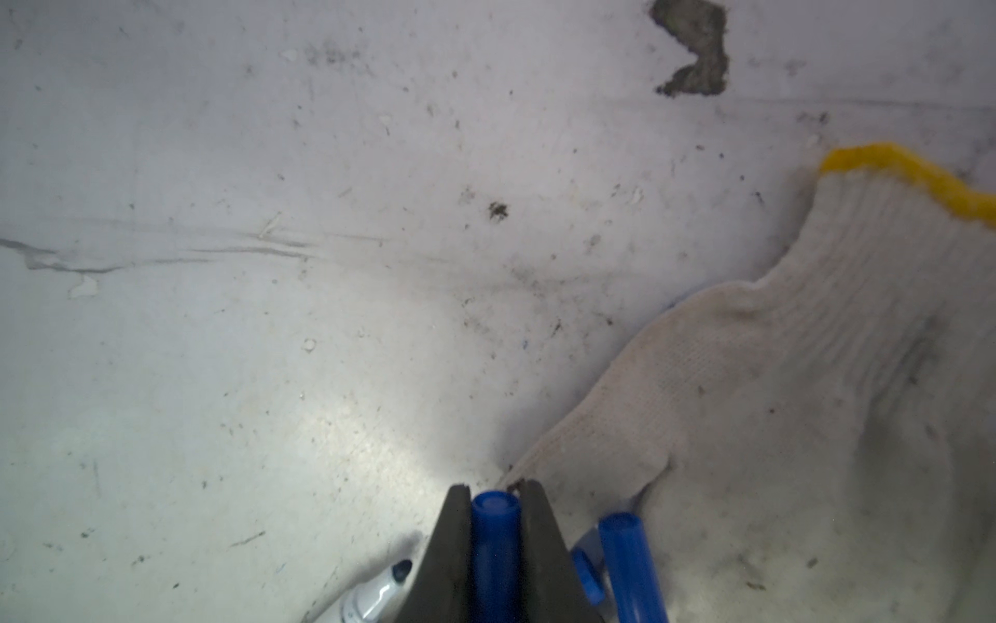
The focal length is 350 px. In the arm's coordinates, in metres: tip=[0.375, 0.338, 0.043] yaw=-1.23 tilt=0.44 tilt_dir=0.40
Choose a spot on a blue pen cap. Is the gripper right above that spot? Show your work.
Blue pen cap: at (494, 539)
Going straight down, the gripper lands at: (488, 501)
Offset right in the image ≈ 0.002 m
Offset up in the image ≈ 0.002 m
Image right, in the arm's axes = (cos(yaw), sin(yaw)) = (cos(-1.23), sin(-1.23)) = (0.334, -0.942)
Image up, in the arm's axes = (-sin(yaw), cos(yaw)) = (0.942, 0.334)
Move = offset right × image right + offset up × image up = 0.002 × (0.334, -0.942) + 0.002 × (0.942, 0.334) = (0.003, -0.001) m
Target = tip + move = (0.375, 0.338) + (0.003, -0.001) = (0.378, 0.337) m
Distance to move = √(0.003² + (-0.001)²) = 0.003 m
Lined up (within 0.02 m)? 0.003 < 0.02, so yes
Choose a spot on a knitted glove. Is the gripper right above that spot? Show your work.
Knitted glove: at (781, 431)
Going straight down, the gripper lands at: (488, 501)
Offset right in the image ≈ 0.087 m
Offset up in the image ≈ 0.014 m
Image right, in the arm's axes = (cos(yaw), sin(yaw)) = (cos(-1.23), sin(-1.23)) = (0.334, -0.942)
Image up, in the arm's axes = (-sin(yaw), cos(yaw)) = (0.942, 0.334)
Move = offset right × image right + offset up × image up = 0.087 × (0.334, -0.942) + 0.014 × (0.942, 0.334) = (0.042, -0.077) m
Target = tip + move = (0.375, 0.338) + (0.042, -0.077) = (0.417, 0.261) m
Distance to move = √(0.042² + (-0.077)²) = 0.088 m
Lined up (within 0.02 m)? 0.088 ≥ 0.02, so no
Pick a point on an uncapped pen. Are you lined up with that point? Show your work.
Uncapped pen: at (377, 593)
Going straight down, the gripper lands at: (488, 501)
Offset right in the image ≈ -0.035 m
Offset up in the image ≈ -0.034 m
Image right, in the arm's axes = (cos(yaw), sin(yaw)) = (cos(-1.23), sin(-1.23)) = (0.334, -0.942)
Image up, in the arm's axes = (-sin(yaw), cos(yaw)) = (0.942, 0.334)
Move = offset right × image right + offset up × image up = -0.035 × (0.334, -0.942) + (-0.034) × (0.942, 0.334) = (-0.044, 0.022) m
Target = tip + move = (0.375, 0.338) + (-0.044, 0.022) = (0.331, 0.360) m
Distance to move = √((-0.044)² + 0.022²) = 0.049 m
Lined up (within 0.02 m)? 0.049 ≥ 0.02, so no
